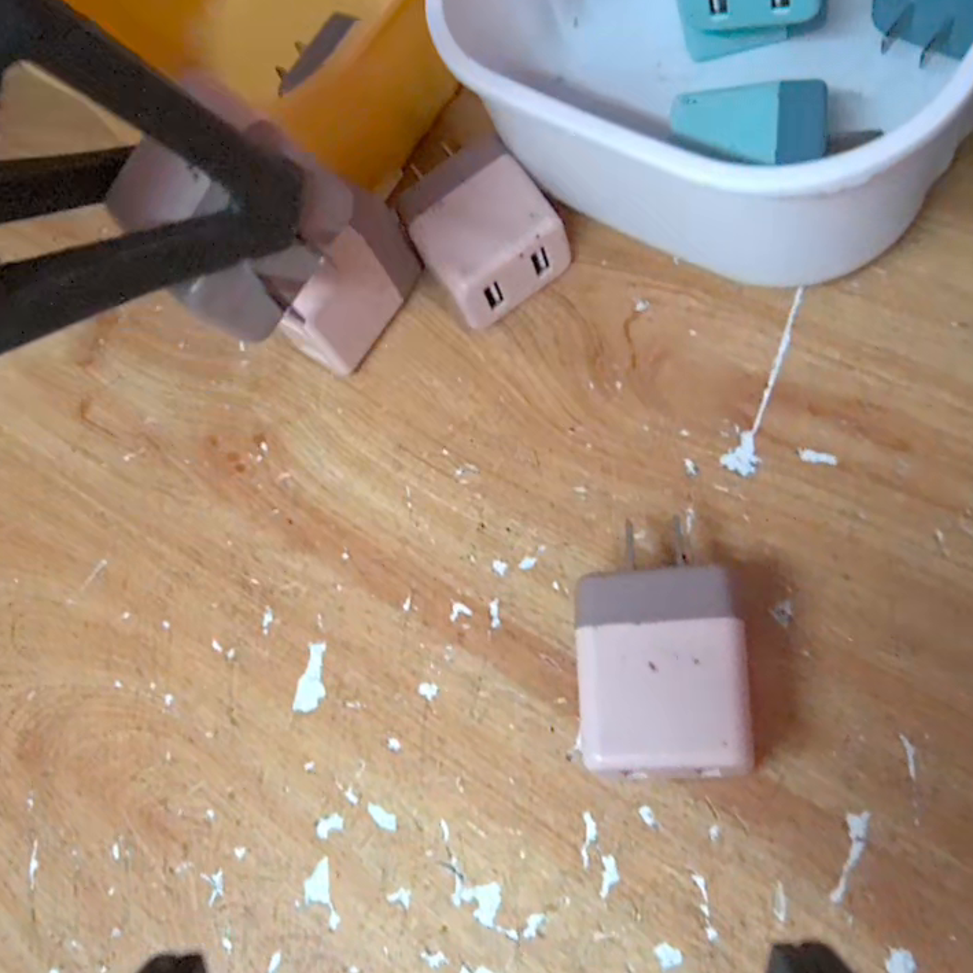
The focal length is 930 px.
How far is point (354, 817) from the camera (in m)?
0.258
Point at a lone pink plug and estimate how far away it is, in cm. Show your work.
Position in the image: (663, 675)
Opposite edges: (576, 651), (745, 645)
Apparent span = sqrt((745 - 576)^2 + (651 - 645)^2) = 169 px
Actual span: about 4.1 cm
Distance = focal length * actual span / apparent span = 930 * 4.1 / 169 = 22.6 cm
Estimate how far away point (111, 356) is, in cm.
35.2
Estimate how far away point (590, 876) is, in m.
0.235
